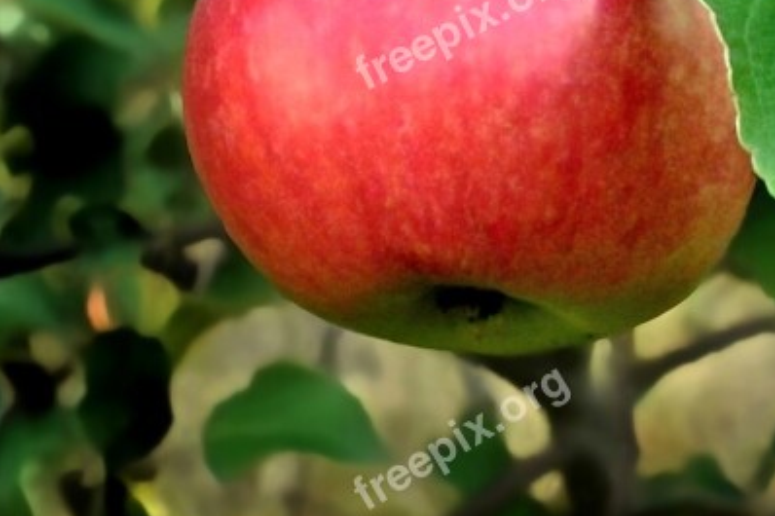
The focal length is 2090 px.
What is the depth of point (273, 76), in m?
0.283
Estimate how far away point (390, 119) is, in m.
0.276
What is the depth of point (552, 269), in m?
0.284
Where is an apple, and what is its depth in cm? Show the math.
Pixel: (464, 106)
Edge pixels: (199, 0), (740, 219)
Size in the image = √((740 − 199)² + (219 − 0)²) = 584 px
Physical size ≈ 7.8 cm
Depth = focal length × physical size / size in the image = 2090 × 7.8 / 584 = 27.9 cm
